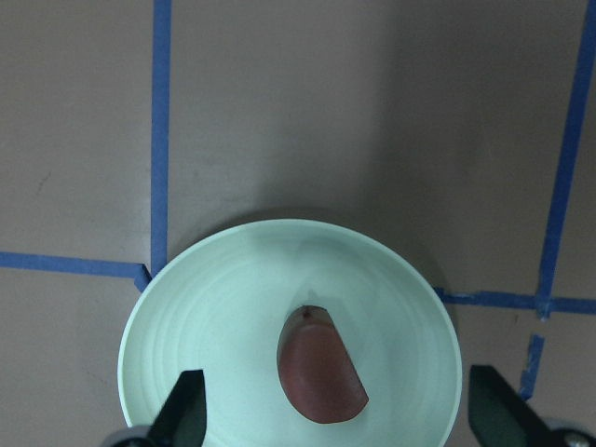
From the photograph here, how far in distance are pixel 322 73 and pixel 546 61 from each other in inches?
4.96

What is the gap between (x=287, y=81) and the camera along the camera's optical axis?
0.245m

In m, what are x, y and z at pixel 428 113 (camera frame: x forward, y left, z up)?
(0.248, -0.074, 0.064)

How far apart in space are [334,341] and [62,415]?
0.641 ft

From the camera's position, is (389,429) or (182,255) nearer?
(182,255)

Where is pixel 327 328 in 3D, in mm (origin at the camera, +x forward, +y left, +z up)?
(233, -14, -56)

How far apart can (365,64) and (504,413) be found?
0.623 ft

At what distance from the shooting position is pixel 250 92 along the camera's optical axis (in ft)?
0.809

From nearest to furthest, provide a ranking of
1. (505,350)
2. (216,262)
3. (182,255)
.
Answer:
(182,255), (216,262), (505,350)

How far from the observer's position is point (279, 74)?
245 millimetres

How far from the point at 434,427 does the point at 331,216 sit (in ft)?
0.470

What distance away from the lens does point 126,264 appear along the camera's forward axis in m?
0.266

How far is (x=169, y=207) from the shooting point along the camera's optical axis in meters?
0.259

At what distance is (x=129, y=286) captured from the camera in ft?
0.881

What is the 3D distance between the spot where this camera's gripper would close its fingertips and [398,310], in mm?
112

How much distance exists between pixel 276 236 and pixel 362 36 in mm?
122

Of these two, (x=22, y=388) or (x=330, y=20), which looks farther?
(x=22, y=388)

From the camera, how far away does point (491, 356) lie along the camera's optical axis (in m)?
0.276

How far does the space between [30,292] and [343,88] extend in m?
0.230

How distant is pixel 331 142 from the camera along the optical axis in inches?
9.90

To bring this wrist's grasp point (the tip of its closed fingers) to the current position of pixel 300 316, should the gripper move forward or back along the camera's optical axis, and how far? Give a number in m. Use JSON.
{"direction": "forward", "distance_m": 0.087}

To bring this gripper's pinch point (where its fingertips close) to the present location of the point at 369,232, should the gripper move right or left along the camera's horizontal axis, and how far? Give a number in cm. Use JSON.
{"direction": "right", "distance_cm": 2.9}

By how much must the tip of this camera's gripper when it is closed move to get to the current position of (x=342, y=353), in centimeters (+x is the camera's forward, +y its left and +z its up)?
(7.1, -1.0, -1.1)

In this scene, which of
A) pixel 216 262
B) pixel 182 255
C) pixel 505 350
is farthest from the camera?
pixel 505 350

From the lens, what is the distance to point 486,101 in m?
0.247

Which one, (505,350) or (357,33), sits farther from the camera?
(505,350)

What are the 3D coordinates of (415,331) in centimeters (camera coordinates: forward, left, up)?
(26.1, -7.0, -6.5)
